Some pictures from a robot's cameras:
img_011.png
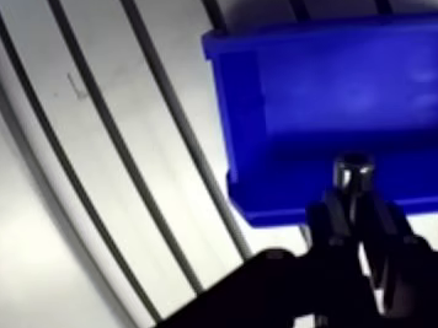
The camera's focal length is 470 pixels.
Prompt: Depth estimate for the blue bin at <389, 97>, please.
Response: 28.8cm

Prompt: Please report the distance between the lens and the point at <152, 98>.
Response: 31.6cm

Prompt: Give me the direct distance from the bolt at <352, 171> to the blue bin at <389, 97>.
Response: 14.9cm

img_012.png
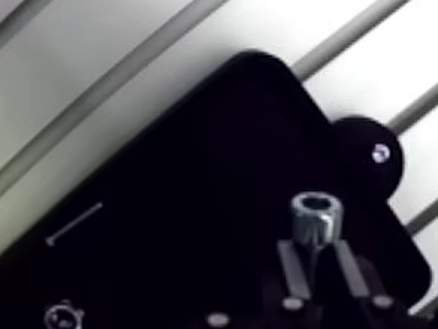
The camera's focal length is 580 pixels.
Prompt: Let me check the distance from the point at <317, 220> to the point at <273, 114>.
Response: 9.4cm

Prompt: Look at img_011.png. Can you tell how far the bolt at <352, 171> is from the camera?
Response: 16.1cm

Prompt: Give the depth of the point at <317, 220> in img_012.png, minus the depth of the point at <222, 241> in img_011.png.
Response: -18.6cm

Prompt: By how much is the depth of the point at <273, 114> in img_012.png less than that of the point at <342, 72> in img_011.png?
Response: 3.8cm

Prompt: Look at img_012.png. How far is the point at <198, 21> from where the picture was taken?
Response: 24.8cm

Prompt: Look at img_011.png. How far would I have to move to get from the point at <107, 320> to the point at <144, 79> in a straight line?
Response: 21.3cm

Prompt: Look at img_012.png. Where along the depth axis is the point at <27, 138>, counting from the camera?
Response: 25.1cm

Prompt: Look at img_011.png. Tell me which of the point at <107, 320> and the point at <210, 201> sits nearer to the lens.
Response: the point at <210, 201>

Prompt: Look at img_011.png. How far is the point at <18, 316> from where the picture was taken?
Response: 40.7cm

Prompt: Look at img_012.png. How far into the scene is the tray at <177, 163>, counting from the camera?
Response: 25.2cm

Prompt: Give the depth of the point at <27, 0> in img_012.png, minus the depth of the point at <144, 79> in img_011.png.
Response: -7.1cm

